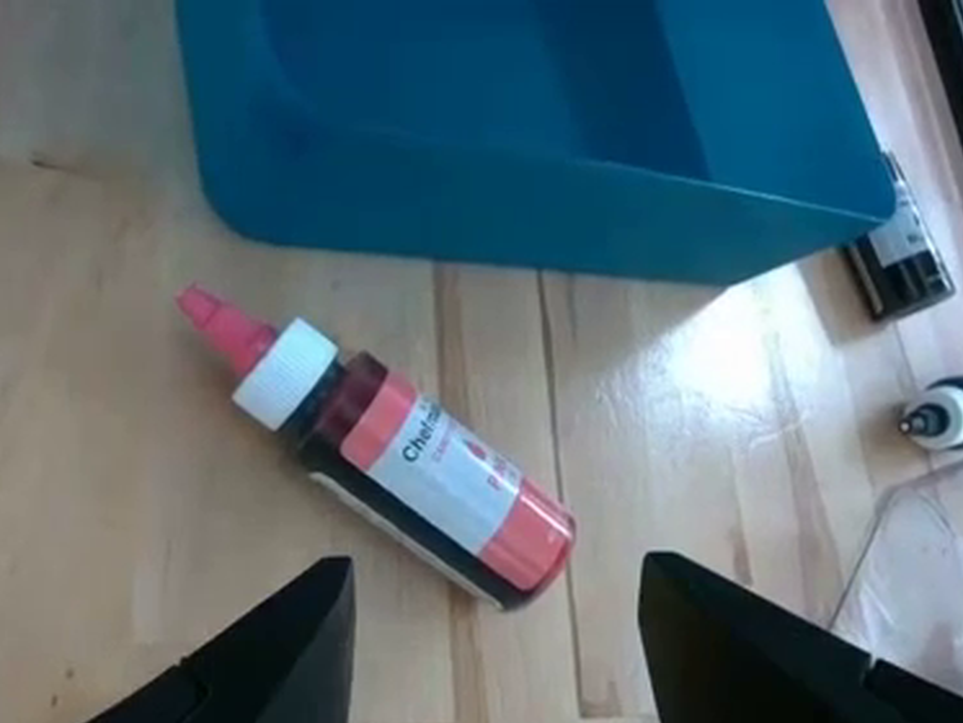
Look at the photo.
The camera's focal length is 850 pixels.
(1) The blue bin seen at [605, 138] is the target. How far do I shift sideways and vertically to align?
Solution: 0.057 m right / 0.058 m up
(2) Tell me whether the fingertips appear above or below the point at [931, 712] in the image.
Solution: above
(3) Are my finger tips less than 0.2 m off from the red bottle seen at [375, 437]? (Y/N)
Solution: Y
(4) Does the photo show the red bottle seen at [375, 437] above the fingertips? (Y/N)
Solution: Y
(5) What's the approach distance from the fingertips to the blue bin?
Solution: 0.272 m
